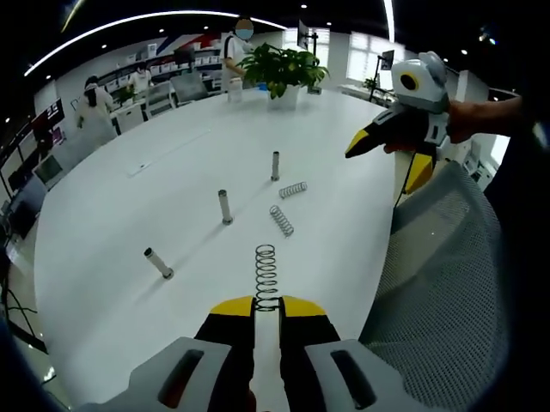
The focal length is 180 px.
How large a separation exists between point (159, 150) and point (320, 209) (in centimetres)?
49.4

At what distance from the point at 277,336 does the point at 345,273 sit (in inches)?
4.72

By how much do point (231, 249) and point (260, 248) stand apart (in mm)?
40

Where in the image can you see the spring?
(267, 273)

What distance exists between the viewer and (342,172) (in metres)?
0.380

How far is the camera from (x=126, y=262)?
212mm

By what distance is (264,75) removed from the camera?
586mm

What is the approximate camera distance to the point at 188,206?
0.296 m

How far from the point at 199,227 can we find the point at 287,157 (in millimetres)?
260

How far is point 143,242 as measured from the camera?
0.240m

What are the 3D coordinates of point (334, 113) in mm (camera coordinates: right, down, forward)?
(317, -496, 761)

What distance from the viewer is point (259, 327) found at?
0.171 metres

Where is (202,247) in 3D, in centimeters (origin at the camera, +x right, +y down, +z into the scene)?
(-9.6, 4.7, 24.1)

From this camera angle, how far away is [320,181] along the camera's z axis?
35.1 cm

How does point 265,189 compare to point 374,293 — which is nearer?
point 374,293

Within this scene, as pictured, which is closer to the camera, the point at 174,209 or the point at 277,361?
the point at 277,361

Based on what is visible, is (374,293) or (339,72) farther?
(339,72)

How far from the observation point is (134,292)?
0.182m
